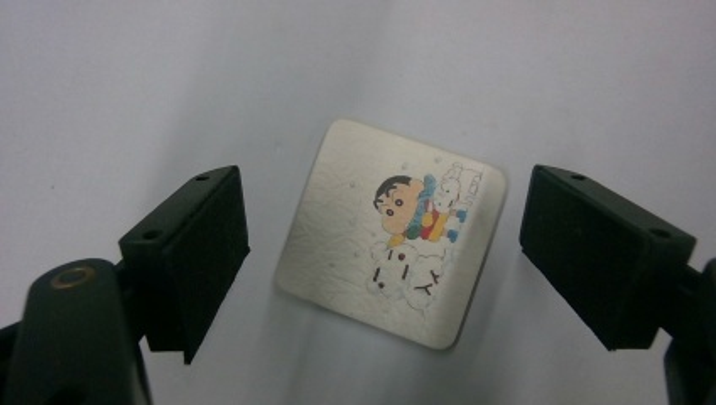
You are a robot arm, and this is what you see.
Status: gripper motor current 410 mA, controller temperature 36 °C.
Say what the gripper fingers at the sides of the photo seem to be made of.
Probably plastic

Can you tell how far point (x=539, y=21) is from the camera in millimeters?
120 millimeters

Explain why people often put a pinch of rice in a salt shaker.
The rice absorbs moisture and helps keep the salt from clumping.

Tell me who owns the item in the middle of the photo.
Can't tell from the photo

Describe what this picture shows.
A pale, square, coaster-like piece with rounded corners and a cartoon printed on it lies on a plain light surface between two dark gripper fingers.

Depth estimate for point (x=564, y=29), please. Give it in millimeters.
119 millimeters

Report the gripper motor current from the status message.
The gripper motor current is 410 mA.

